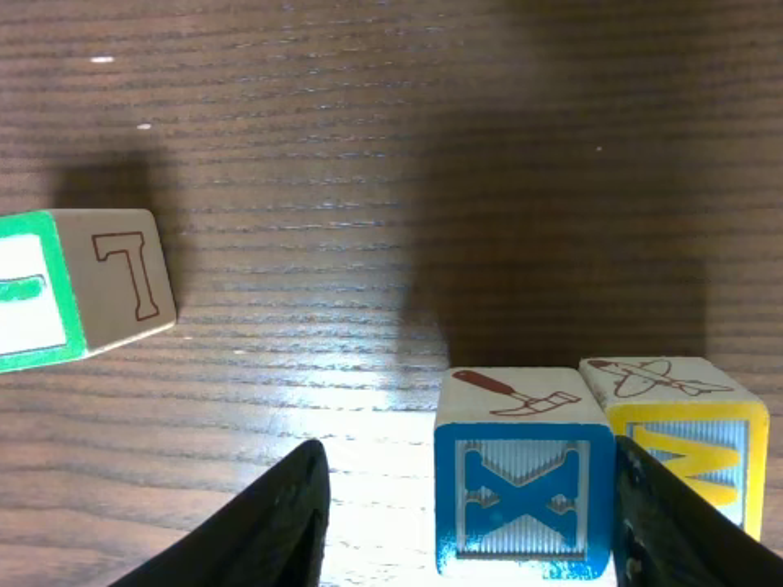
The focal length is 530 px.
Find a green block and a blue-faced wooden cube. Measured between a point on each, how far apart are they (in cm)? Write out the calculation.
Green block: pixel (12, 328), depth ≈ 10.2 cm
Blue-faced wooden cube: pixel (522, 432), depth ≈ 9.0 cm
Gap in the image plane ≈ 9.9 cm
Depth gap = 10.2 - 9.0 = 1.2 cm
Total distance = sqrt(gap in the image plane^2 + depth gap^2) = sqrt(9.9^2 + 1.2^2) = 10.0 cm
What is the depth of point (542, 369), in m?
0.119
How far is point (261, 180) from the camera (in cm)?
12.6
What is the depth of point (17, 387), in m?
0.138
